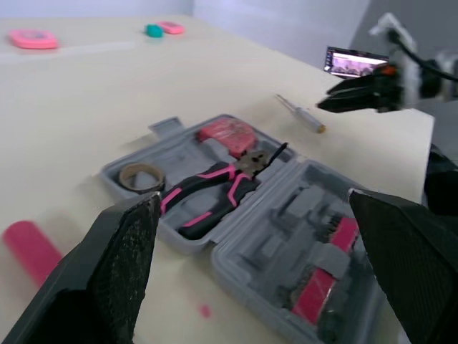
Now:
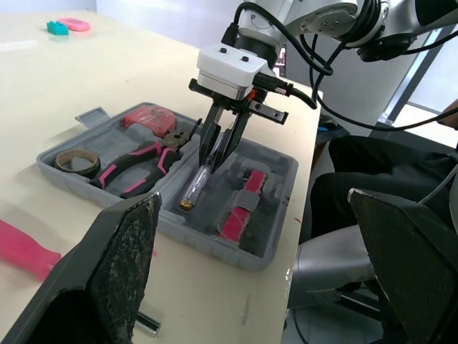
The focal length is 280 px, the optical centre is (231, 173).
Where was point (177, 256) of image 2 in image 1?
[234, 328]
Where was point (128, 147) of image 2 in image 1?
[198, 167]
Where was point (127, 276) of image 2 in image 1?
on the gripper
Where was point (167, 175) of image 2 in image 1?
[238, 210]
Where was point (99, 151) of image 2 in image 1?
[166, 167]
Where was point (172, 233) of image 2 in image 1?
[233, 292]
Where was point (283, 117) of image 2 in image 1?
moved
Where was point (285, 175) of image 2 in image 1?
hidden
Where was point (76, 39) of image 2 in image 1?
[168, 42]
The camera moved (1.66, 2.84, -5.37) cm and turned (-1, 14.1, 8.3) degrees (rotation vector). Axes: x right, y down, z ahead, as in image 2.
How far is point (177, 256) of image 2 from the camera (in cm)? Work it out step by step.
Same point in image 1: (234, 328)
Lens distortion: small
Corrected for the turn = (234, 328) rotated by (1, -14.1, -8.3) degrees = (187, 327)
Shift in y = 327 - 256 = 71 px
Pixels from centre = 327 - 173 = 154 px
Depth = (focal length * move down - pixels from centre * move ahead) / shift = (280 * 2.84 - 154 * (-5.37)) / 71 = (795.2 - (-826.98)) / 71 = 1622.18 / 71 = 22.8 cm
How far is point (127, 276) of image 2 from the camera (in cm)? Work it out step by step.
Same point in image 1: it moves with the camera, so can't triangulate
Estimated depth ≈ 7.0 cm
